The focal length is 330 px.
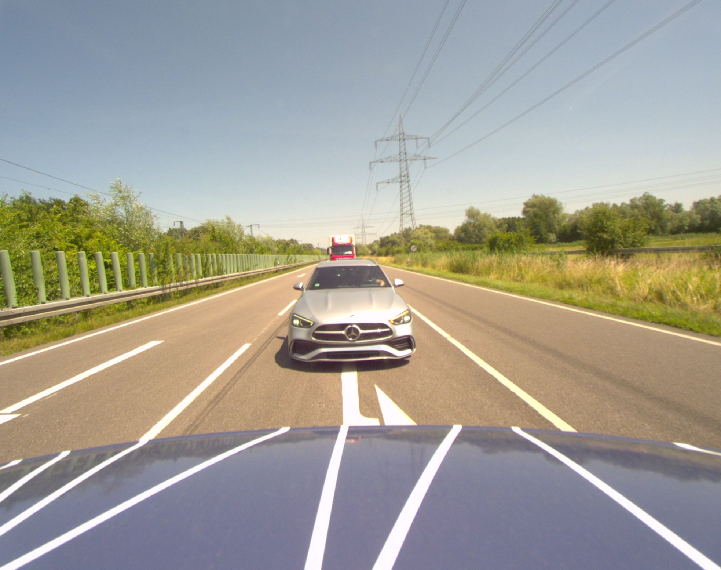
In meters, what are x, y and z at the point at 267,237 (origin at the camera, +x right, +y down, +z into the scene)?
(-13.44, -6.88, 46.47)

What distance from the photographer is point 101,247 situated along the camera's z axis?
12274 mm

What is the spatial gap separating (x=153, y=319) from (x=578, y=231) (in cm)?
2457

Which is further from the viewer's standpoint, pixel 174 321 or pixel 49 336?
pixel 174 321

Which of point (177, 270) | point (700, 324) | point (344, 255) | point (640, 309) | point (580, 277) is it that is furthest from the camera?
point (344, 255)

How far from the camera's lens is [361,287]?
687 cm

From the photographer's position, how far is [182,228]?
195 feet

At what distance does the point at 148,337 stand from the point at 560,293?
507 inches

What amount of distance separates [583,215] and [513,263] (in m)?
10.8

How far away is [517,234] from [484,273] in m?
16.8

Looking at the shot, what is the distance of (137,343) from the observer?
22.6 ft

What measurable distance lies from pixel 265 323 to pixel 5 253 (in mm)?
6867

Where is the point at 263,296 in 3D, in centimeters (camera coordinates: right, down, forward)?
(-433, 46, 1456)

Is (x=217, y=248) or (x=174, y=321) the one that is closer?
(x=174, y=321)

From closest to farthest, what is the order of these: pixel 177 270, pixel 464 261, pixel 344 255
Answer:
pixel 177 270
pixel 464 261
pixel 344 255

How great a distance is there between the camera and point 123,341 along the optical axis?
7.18m

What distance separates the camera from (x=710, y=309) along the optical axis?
8.10 metres

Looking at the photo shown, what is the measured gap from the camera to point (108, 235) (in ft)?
43.4

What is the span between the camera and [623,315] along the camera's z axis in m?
7.89

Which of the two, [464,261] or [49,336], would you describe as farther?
[464,261]

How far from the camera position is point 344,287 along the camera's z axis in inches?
307

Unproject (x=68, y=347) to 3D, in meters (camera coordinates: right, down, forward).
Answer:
(-6.11, 1.27, 6.78)

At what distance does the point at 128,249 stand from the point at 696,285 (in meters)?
19.8
